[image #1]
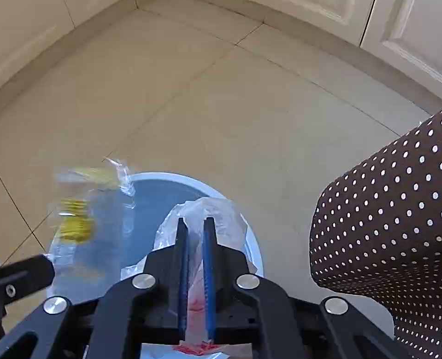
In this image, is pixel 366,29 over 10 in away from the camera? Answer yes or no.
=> yes
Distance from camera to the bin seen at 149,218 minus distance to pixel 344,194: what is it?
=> 7.1 in
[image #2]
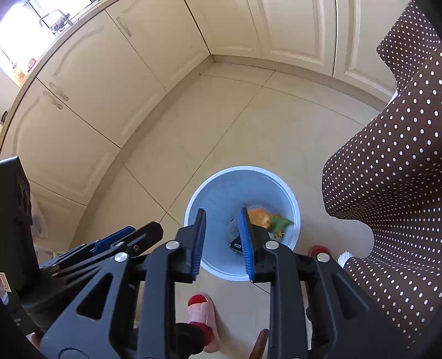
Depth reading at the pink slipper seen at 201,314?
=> 16.4 in
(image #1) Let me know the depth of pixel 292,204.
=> 23.2 in
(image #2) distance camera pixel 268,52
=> 28.8 in
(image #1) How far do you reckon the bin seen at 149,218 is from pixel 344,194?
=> 10.9 in
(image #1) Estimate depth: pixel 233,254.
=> 3.9 in
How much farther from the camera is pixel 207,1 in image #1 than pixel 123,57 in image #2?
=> 13.7 in
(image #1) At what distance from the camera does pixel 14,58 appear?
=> 25.8 in
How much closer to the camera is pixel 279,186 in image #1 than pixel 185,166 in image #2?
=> 5.7 in
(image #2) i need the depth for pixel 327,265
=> 2.2 in
